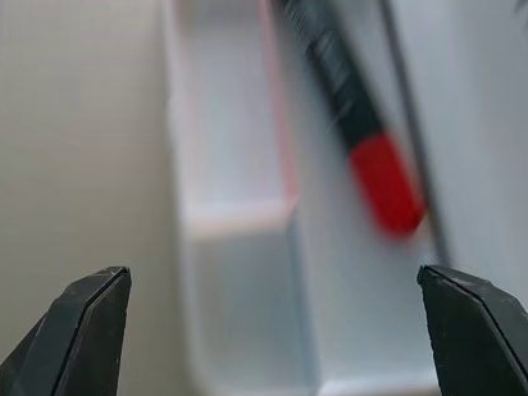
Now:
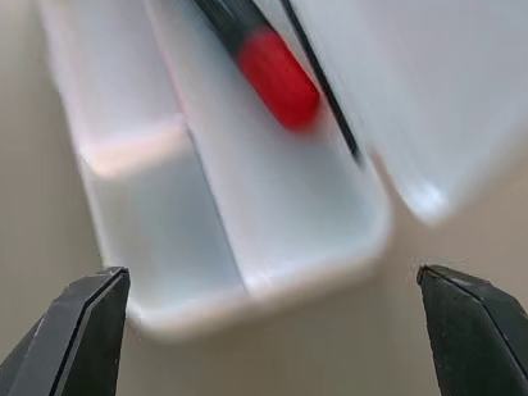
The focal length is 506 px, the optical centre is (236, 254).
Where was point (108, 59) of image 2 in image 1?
[225, 121]
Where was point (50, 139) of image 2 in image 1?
[153, 184]
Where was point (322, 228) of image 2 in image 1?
[400, 350]
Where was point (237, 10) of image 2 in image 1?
[363, 111]
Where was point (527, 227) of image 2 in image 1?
out of view
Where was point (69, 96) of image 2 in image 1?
[182, 151]
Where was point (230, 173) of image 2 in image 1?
[323, 272]
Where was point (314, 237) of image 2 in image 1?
[391, 357]
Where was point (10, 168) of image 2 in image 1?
[110, 205]
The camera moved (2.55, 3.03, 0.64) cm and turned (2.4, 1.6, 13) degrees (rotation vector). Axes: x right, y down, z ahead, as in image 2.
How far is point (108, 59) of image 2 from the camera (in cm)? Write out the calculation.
Match in image 1: (225, 121)
Lens distortion: small
Without the rotation = (225, 121) rotated by (-2.4, -1.6, -13) degrees = (184, 150)
Shift in y = 150 - 59 = 91 px
Pixels from centre = 150 - 254 = -104 px
Depth = (focal length * move down - pixels from centre * move ahead) / shift = (506 * 3.03 - (-104) * 0.64) / 91 = (1533.18 - (-66.56)) / 91 = 1599.74 / 91 = 17.6 cm
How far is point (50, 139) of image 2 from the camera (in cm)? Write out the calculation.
Match in image 1: (153, 184)
Lens distortion: small
Without the rotation = (153, 184) rotated by (-2.4, -1.6, -13) degrees = (128, 227)
Shift in y = 227 - 139 = 88 px
Pixels from centre = 227 - 254 = -27 px
Depth = (focal length * move down - pixels from centre * move ahead) / shift = (506 * 3.03 - (-27) * 0.64) / 88 = (1533.18 - (-17.28)) / 88 = 1550.46 / 88 = 17.6 cm
